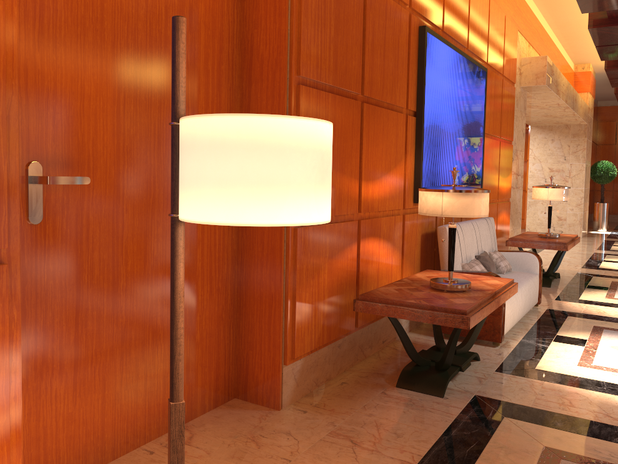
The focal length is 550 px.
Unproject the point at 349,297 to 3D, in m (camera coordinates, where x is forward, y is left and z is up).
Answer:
(3.74, -0.27, -0.44)

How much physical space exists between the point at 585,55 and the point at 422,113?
980 centimetres

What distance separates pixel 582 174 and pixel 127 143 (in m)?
13.1

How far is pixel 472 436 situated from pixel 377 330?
143 cm

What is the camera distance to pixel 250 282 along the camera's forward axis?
10.6 ft

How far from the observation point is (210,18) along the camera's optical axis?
294 centimetres

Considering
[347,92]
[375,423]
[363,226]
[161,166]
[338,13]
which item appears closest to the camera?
[161,166]

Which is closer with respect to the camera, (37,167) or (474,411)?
(37,167)

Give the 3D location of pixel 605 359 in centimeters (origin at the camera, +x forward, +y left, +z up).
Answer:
(420, -224, -96)

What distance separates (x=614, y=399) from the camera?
3.44 meters

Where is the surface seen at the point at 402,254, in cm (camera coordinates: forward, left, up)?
(452, -76, -18)

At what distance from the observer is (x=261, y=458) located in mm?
2654

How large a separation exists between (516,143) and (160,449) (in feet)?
23.0

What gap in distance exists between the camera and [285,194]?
97 centimetres

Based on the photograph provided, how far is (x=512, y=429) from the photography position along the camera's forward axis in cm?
301

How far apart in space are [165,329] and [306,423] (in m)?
0.92

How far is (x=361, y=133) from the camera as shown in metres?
3.75

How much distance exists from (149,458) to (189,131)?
2.13 metres

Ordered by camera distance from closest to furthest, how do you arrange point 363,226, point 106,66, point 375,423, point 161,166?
point 106,66 < point 161,166 < point 375,423 < point 363,226

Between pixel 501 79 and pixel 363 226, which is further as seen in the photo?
pixel 501 79

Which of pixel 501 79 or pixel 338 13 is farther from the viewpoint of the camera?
pixel 501 79

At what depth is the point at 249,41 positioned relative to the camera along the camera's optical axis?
312 cm

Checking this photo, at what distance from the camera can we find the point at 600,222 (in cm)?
1512
